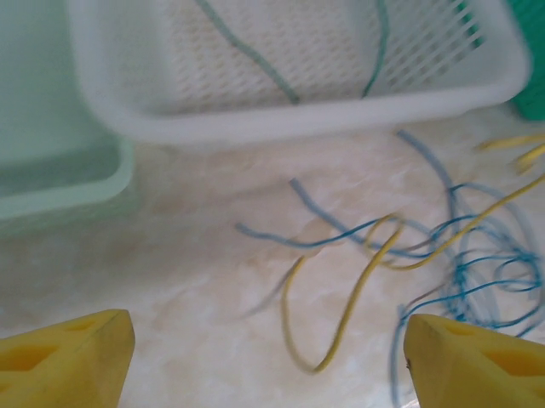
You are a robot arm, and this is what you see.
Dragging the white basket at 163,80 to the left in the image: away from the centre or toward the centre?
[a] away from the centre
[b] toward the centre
a
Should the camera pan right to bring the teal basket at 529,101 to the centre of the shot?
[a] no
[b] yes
b
